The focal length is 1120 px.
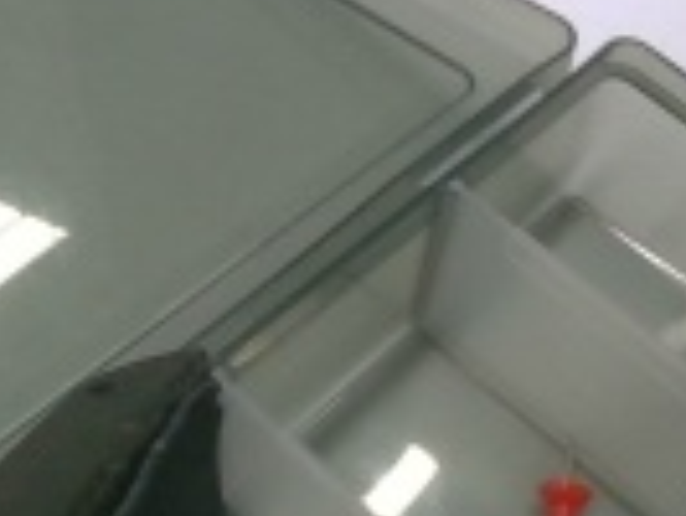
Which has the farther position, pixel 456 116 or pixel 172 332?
pixel 456 116

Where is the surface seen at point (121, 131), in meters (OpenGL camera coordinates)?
(-0.041, 0.023, -0.221)

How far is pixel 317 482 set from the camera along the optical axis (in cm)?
14.3

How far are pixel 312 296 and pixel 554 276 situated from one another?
1.43 inches

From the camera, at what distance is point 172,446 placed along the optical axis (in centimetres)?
8.6

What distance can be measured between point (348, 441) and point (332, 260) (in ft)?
0.133

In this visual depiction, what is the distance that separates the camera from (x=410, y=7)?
0.797 ft

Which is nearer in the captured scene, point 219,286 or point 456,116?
point 219,286

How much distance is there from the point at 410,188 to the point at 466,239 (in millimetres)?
12

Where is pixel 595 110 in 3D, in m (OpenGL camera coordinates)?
(0.046, 0.027, -0.202)

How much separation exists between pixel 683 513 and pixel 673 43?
0.123m

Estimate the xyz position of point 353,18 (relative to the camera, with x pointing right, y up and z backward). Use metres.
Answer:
(0.003, 0.050, -0.242)

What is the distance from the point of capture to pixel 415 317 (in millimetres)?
200

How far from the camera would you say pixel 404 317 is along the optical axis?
203 millimetres

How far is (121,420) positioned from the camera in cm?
8.6

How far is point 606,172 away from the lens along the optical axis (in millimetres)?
213

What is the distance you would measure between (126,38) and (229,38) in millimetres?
20

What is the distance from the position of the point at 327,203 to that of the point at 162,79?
0.043 metres

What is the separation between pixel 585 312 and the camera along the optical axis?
0.165m

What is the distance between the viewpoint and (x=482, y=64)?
234mm
